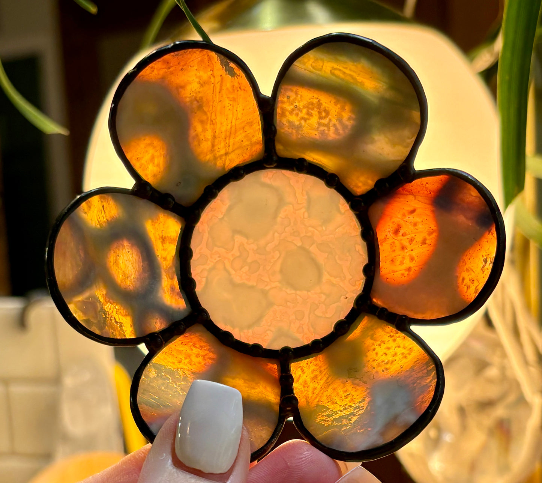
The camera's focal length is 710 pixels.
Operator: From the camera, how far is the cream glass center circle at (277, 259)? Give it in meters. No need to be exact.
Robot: The cream glass center circle at (277, 259) sits about 0.15m away.
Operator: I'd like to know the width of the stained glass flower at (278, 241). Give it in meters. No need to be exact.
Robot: roughly 0.09m
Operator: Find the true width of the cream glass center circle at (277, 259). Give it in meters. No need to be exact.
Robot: Close to 0.04m.
